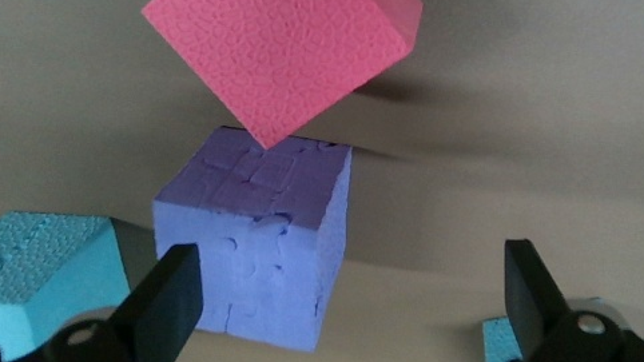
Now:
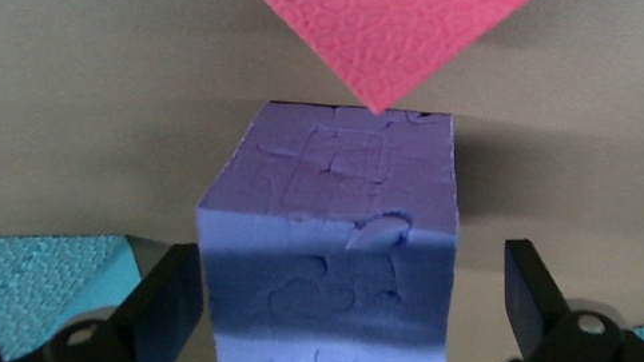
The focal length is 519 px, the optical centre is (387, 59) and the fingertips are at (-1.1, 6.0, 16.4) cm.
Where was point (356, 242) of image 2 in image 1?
[254, 231]
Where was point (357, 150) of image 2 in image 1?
[272, 168]
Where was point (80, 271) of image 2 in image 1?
[74, 241]
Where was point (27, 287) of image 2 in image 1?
[34, 250]
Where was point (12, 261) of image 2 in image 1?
[24, 229]
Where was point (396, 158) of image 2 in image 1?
[297, 175]
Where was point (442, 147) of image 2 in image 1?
[333, 170]
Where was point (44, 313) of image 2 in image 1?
[45, 268]
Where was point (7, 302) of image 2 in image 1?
[19, 259]
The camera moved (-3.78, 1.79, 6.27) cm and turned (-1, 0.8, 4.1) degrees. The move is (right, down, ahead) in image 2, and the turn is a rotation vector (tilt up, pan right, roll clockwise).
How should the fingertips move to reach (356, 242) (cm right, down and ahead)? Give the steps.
Match in image 1: (254, 231)
Lens distortion: small
Without the rotation = (254, 231) rotated by (1, -0.8, -4.1) degrees = (259, 231)
Parallax in x = 259 - 356 = -97 px
Pixels from centre = 259 - 387 = -128 px
Depth = (focal length * move right - pixels from centre * move ahead) / parallax = (519 * (-3.78) - (-128) * 6.27) / (-97) = (-1961.82 - (-802.56)) / (-97) = -1159.26 / (-97) = 12.0 cm
Right of the camera = (x - centre x) * depth / focal length = (356 - 387) * 12.0 / 519 = -0.7 cm
Down from the camera = (y - centre y) * depth / focal length = (242 - 59) * 12.0 / 519 = 4.2 cm
From the fingertips = (right, down, depth) - fingertips = (-0.7, 4.2, 12.0) - (-1.1, 6.0, 16.4) = (0.4, -1.8, -4.4) cm
Would closing now pinch that exact spot? no
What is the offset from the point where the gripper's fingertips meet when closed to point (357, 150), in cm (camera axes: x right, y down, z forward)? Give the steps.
Match in image 1: (272, 168)
Lens distortion: small
Without the rotation = (272, 168) rotated by (1, -0.8, -4.1) degrees = (273, 167)
Parallax in x = 273 - 357 = -84 px
Pixels from centre = 273 - 387 = -114 px
Depth = (focal length * move right - pixels from centre * move ahead) / parallax = (519 * (-3.78) - (-114) * 6.27) / (-84) = (-1961.82 - (-714.78)) / (-84) = -1247.04 / (-84) = 14.8 cm
Right of the camera = (x - centre x) * depth / focal length = (357 - 387) * 14.8 / 519 = -0.9 cm
Down from the camera = (y - centre y) * depth / focal length = (150 - 59) * 14.8 / 519 = 2.6 cm
From the fingertips = (right, down, depth) - fingertips = (-0.9, 2.6, 14.8) - (-1.1, 6.0, 16.4) = (0.2, -3.4, -1.6) cm
Would closing now pinch that exact spot? no
